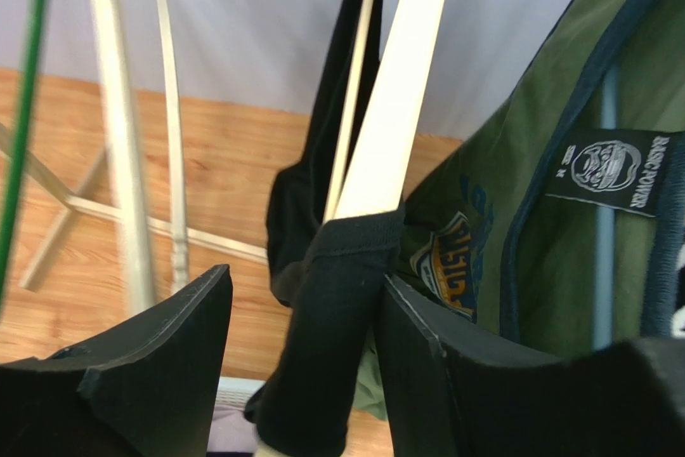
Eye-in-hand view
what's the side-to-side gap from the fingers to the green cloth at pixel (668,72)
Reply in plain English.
Roughly 16.3 cm to the right for the green cloth at pixel (668,72).
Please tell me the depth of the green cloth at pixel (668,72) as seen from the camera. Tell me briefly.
Looks like 18.0 cm.
